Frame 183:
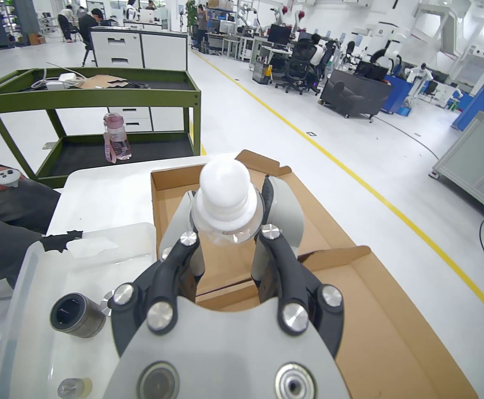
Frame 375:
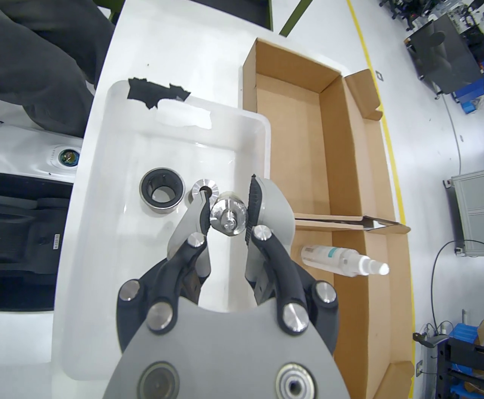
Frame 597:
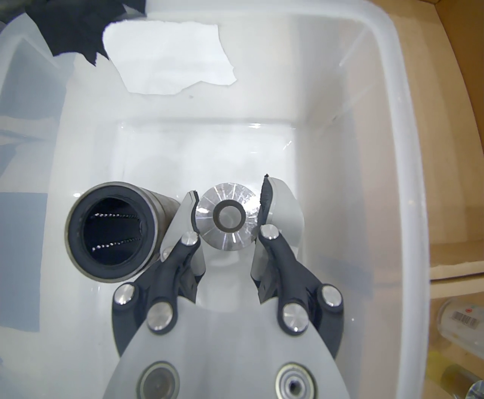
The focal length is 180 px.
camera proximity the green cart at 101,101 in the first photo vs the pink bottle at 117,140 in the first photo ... The green cart.
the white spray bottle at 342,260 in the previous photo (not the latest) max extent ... 5.4 inches.
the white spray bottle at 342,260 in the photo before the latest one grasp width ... 1.6 inches.
